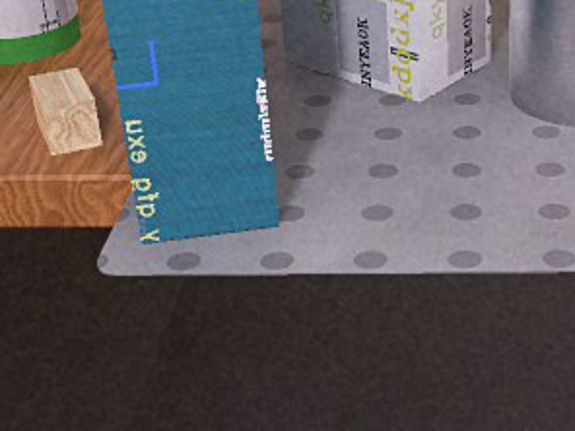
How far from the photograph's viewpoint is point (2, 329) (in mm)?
1321

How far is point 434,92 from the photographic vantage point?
665 millimetres

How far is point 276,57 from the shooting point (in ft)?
2.380

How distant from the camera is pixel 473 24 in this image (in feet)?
2.210

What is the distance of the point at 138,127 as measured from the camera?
0.531 m

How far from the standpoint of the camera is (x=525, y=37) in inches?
24.39
